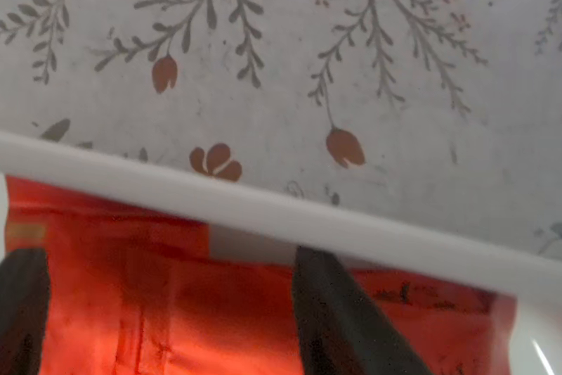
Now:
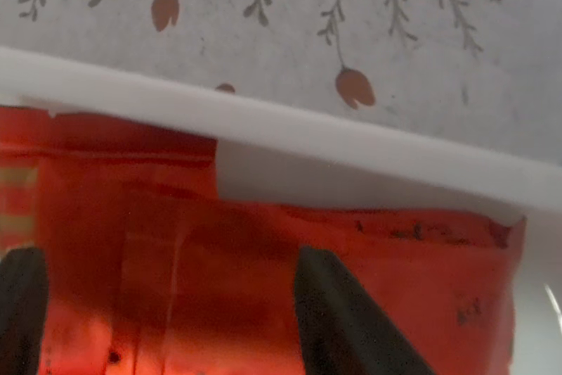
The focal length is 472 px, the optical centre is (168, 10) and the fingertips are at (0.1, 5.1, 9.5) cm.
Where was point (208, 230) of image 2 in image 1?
[199, 286]
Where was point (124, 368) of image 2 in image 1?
out of view
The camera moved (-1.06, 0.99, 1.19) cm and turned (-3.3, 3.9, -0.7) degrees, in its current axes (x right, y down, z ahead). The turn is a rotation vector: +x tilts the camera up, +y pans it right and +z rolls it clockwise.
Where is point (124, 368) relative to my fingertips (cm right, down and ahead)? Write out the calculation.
Same point in image 1: out of view, so can't triangulate
Depth by eye ~ 9.4 cm
Right of the camera ~ -0.9 cm
Down from the camera ~ 6.7 cm
From the fingertips = (right, down, depth) - fingertips = (-0.9, 6.7, 9.4) - (0.1, 5.1, 9.5) = (-1.0, 1.6, -0.1) cm
Between the fingers? maybe
